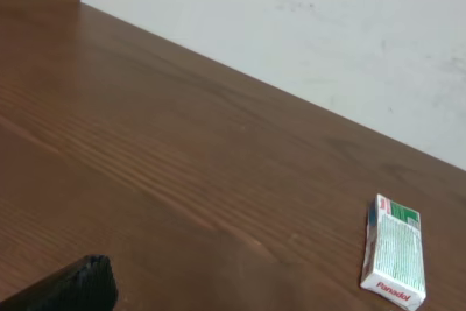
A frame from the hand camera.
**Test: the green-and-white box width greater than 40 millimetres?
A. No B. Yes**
B. Yes

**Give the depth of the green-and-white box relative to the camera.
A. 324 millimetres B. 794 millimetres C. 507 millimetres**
A. 324 millimetres

